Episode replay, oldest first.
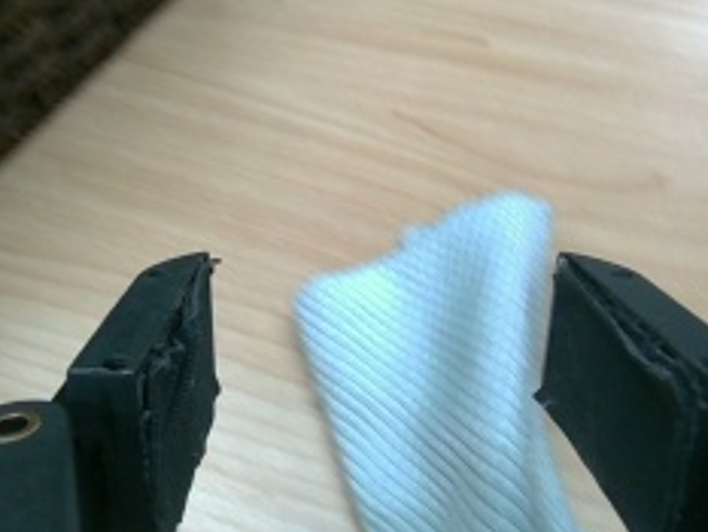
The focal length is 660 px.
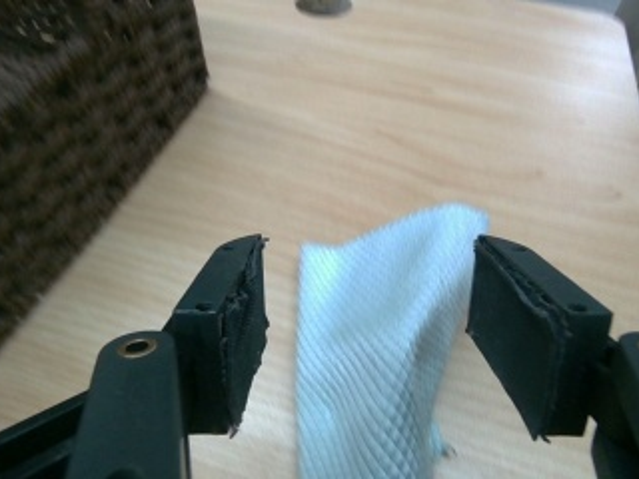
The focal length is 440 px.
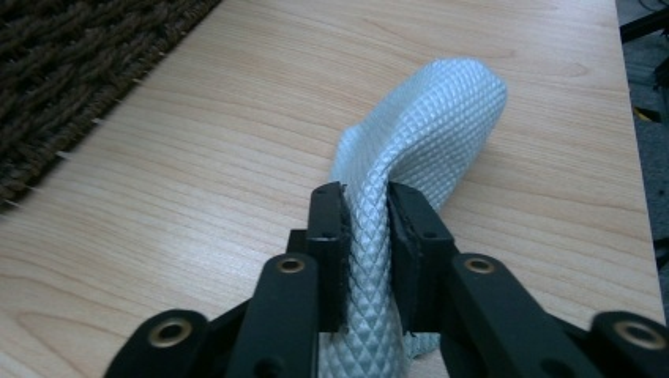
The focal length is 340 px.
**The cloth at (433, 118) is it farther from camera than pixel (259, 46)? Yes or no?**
no

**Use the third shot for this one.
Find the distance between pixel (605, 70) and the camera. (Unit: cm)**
I'd estimate 20.3 cm.

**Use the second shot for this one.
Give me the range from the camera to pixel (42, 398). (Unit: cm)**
Roughly 16.4 cm.

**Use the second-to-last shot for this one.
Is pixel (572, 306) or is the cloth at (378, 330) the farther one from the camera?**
I'd go with the cloth at (378, 330).

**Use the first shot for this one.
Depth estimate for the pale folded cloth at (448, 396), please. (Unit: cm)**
17.1 cm.

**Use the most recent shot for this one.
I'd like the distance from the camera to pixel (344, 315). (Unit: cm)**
I'd estimate 8.1 cm.

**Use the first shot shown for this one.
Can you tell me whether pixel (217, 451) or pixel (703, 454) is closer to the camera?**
pixel (703, 454)

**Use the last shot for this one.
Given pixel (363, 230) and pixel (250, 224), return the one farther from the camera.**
It's pixel (250, 224).

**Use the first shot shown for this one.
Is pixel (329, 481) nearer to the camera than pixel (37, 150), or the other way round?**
It's pixel (329, 481).

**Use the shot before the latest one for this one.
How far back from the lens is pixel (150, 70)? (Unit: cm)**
Pixel (150, 70) sits about 22.6 cm away.

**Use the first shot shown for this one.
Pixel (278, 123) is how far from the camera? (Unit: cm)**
Around 24.6 cm.

